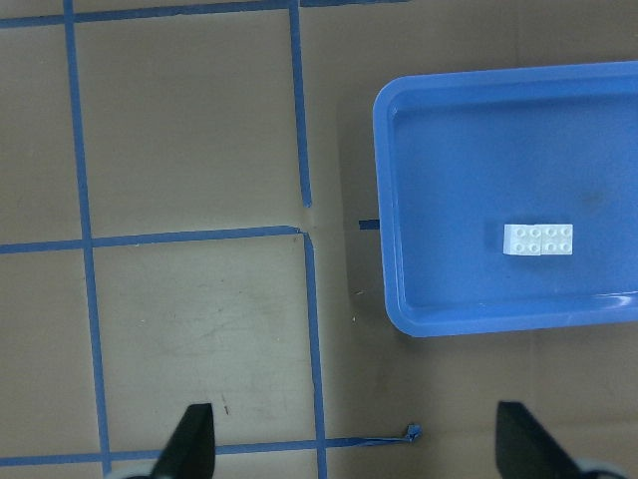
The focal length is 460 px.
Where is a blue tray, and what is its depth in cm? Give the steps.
Pixel: (483, 150)
Edges: (504, 70), (520, 328)
Size in pixels = sqrt((520 - 504)**2 + (328 - 70)**2) = 258 px
Physical size ~ 26.3 cm
Distance = focal length * physical size / size in pixels = 460 * 26.3 / 258 = 46.9 cm
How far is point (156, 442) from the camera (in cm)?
51.5
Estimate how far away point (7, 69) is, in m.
0.497
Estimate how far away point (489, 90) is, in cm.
47.9
